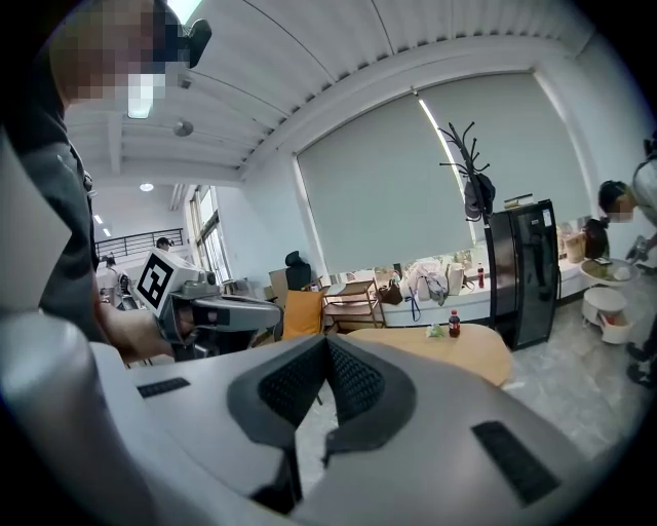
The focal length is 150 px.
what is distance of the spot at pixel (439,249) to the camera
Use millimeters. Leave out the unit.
1375
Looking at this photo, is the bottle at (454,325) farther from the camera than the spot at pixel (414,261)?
nope
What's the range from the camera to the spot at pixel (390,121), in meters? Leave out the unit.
1.315
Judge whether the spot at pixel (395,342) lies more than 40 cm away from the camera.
yep
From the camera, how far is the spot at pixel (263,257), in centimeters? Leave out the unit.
247.8
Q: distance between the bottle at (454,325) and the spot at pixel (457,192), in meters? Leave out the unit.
1.253
